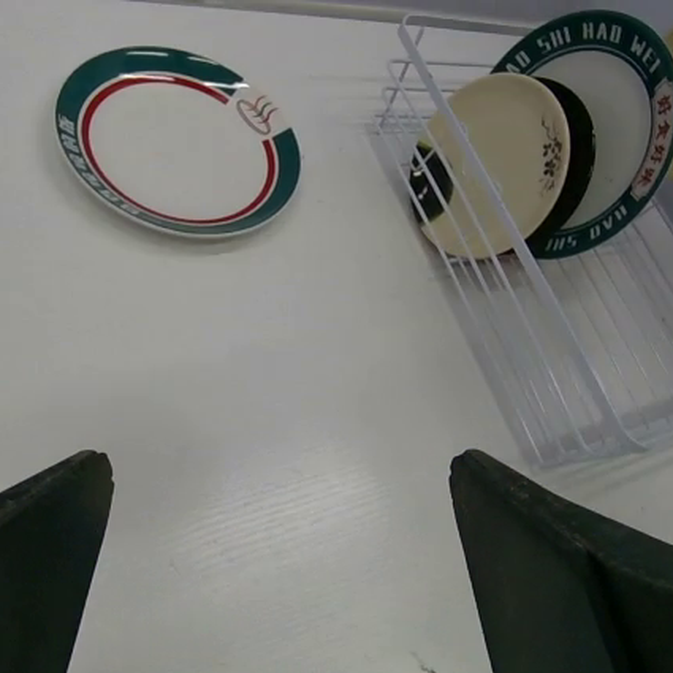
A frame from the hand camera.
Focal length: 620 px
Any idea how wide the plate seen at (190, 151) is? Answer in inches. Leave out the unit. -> 8
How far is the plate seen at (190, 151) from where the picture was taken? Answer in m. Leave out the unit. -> 0.51
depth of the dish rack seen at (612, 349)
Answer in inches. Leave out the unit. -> 24
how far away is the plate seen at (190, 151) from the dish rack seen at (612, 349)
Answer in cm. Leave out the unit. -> 43
